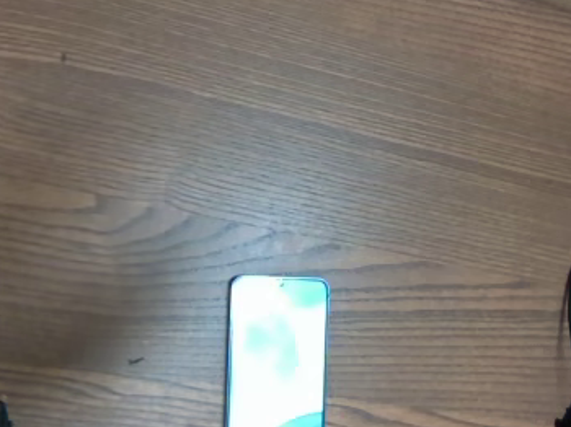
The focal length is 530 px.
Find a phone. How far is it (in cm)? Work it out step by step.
Pixel: (278, 305)
Endpoints: (228, 383), (326, 386)
Apparent span = √((326 - 228)² + (386 - 383)²) = 98 px
Physical span ≈ 7.4 cm
Distance = focal length · physical span / apparent span = 530 · 7.4 / 98 = 40.0 cm
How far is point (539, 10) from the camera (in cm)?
47.8
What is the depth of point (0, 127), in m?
0.357
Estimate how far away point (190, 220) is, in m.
0.387
